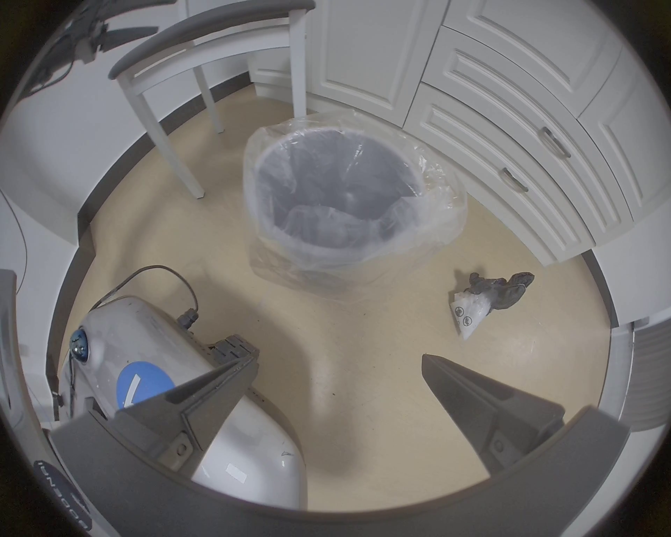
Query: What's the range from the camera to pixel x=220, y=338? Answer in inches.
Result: The depth is 13.9 inches.
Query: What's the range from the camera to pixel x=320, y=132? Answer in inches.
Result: The depth is 9.5 inches.
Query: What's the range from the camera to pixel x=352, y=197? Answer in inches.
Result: The depth is 11.3 inches.
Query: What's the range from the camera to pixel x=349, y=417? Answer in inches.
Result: The depth is 12.8 inches.
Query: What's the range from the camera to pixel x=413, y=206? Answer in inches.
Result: The depth is 7.6 inches.
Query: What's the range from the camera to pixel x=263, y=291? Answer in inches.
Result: The depth is 15.6 inches.
